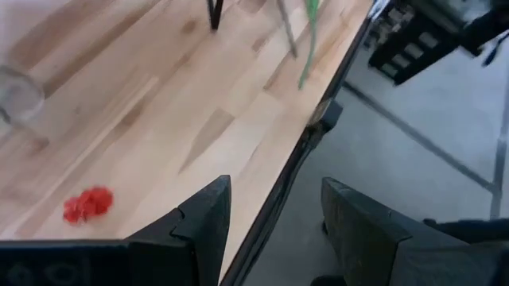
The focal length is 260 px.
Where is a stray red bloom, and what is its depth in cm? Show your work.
Location: (87, 206)
Edges: (82, 192), (92, 216)
Apparent size = √((92 − 82)² + (216 − 192)²) = 26 px
Real size ≈ 3.1 cm
Depth = focal length × real size / apparent size = 260 × 3.1 / 26 = 31.0 cm
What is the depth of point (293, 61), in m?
0.460
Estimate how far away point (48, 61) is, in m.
0.343
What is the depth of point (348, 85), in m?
1.594
